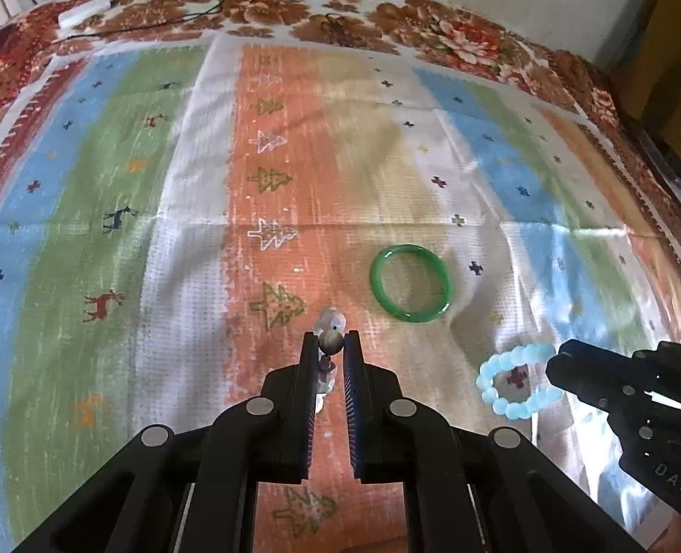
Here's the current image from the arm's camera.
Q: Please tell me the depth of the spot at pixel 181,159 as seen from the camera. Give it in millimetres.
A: 308
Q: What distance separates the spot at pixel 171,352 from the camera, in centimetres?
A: 21.2
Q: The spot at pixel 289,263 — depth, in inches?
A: 10.8
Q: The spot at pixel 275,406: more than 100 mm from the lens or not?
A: no
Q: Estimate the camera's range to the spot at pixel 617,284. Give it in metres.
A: 0.369
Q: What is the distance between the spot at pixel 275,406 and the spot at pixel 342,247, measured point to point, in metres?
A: 0.223
